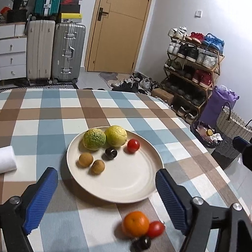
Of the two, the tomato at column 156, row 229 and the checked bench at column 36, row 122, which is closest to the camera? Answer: the tomato
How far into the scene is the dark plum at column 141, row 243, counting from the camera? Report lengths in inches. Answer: approx. 6.6 inches
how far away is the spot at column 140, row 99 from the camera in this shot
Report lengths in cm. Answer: approx. 63.9 centimeters
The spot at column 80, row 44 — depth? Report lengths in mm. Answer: approx. 1530 millimeters
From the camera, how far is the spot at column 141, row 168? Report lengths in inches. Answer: approx. 12.6 inches
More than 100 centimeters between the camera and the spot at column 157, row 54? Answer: yes
